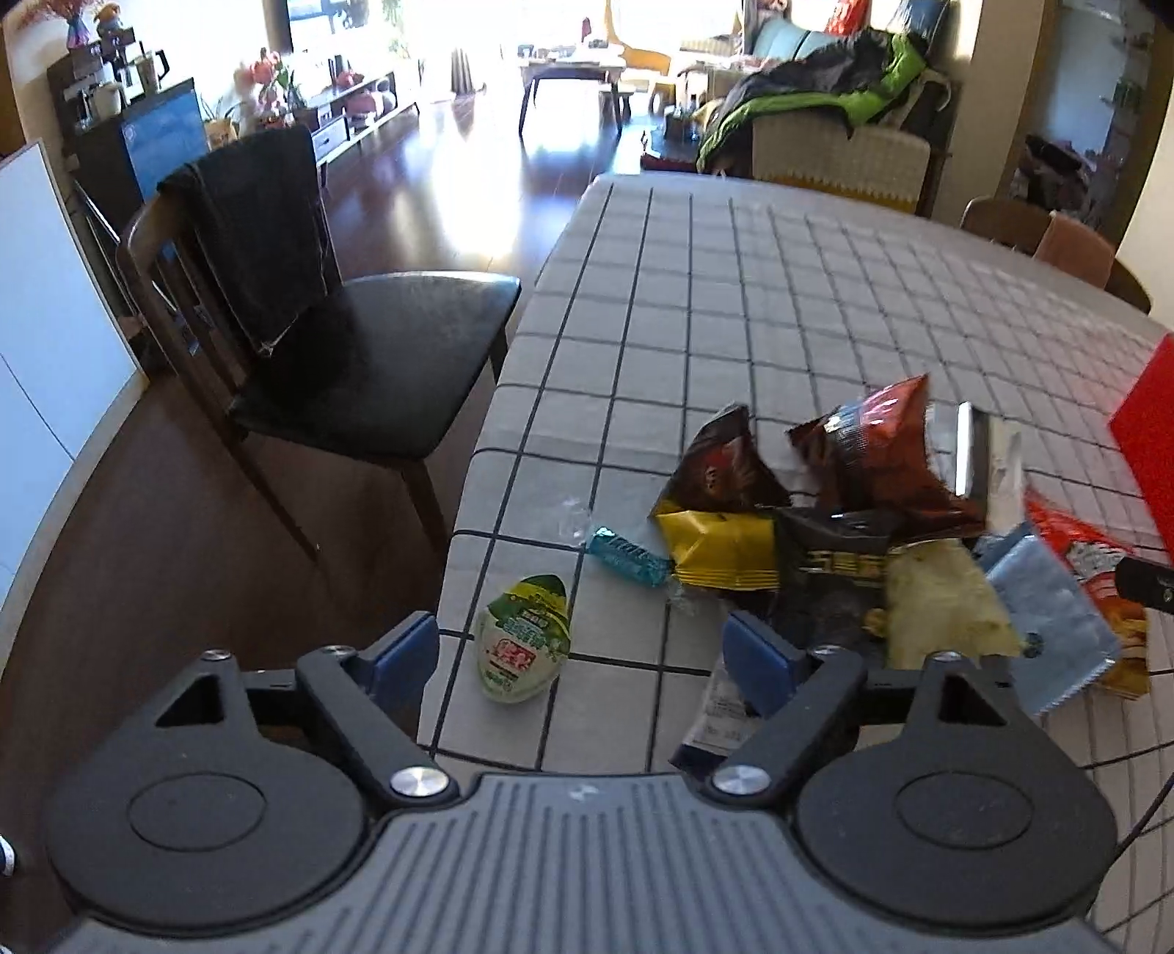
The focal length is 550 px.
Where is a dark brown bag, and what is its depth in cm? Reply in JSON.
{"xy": [881, 456], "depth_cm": 18.7}
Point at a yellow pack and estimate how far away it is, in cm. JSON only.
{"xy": [723, 551], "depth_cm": 19.0}
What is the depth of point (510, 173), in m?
2.434
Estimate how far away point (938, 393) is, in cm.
29.2
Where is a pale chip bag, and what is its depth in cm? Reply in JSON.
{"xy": [943, 602], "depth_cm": 16.1}
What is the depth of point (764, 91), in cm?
137.8
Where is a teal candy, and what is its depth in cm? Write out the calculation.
Location: (628, 556)
Edges: (589, 539), (668, 581)
Size in the image = sqrt((668 - 589)^2 + (581 - 539)^2) = 89 px
True size ≈ 3.5 cm
Distance = focal length * true size / size in the image = 550 * 3.5 / 89 = 21.6 cm
